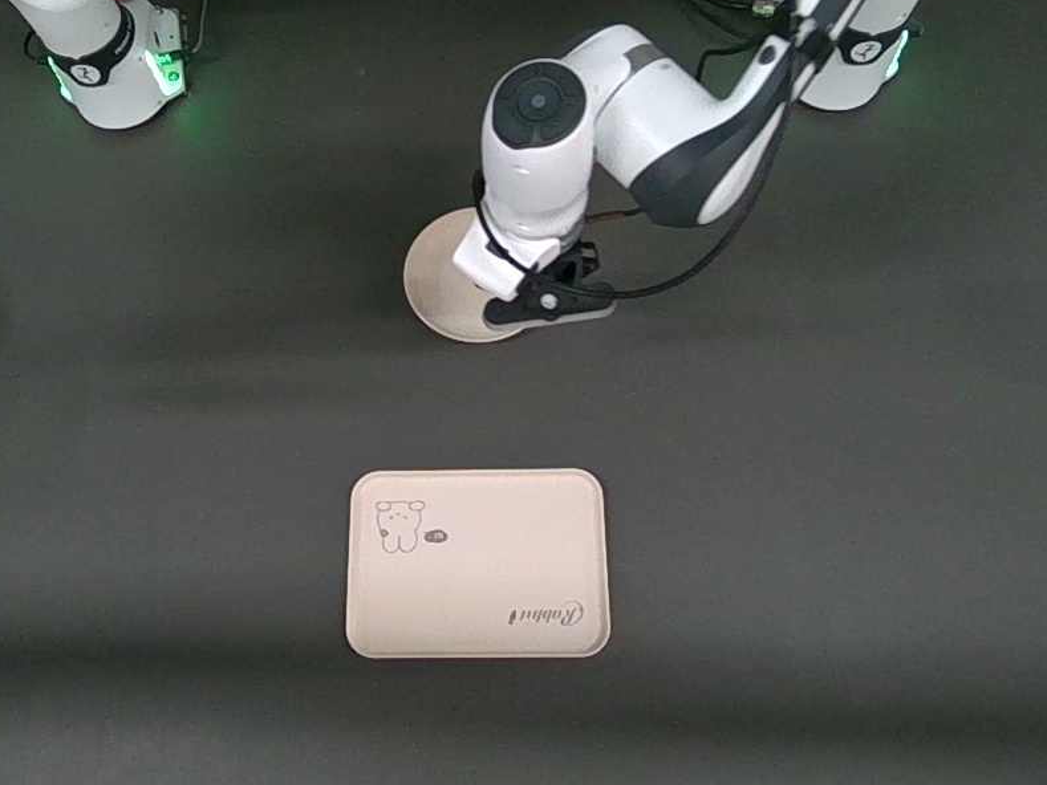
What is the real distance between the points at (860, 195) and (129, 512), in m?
1.04
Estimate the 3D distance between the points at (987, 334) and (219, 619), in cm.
101.3
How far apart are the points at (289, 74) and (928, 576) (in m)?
1.08
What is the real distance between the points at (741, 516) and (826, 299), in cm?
31.7
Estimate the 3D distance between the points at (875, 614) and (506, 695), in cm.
42.9
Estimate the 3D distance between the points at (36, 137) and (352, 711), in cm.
92.7
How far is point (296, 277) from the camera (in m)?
1.17
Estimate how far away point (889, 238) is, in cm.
115.0
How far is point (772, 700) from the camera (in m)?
0.96
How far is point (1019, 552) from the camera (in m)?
1.00
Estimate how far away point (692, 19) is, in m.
1.29
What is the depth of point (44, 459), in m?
1.10
